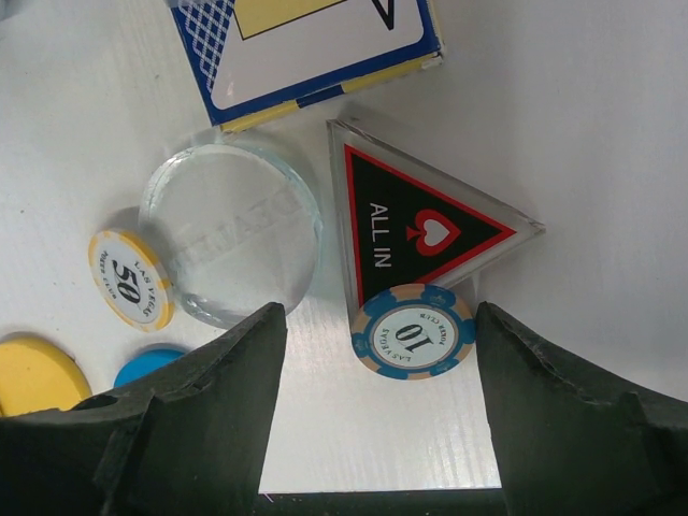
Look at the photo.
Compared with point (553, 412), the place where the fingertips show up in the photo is higher.
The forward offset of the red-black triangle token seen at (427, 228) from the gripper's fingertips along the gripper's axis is 1.4 centimeters.
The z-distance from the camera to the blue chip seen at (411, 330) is 14.3 centimeters.
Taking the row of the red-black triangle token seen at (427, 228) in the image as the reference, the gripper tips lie below it.
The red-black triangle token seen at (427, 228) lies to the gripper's right.
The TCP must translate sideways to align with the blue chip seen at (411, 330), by 0.9 centimeters to the right.
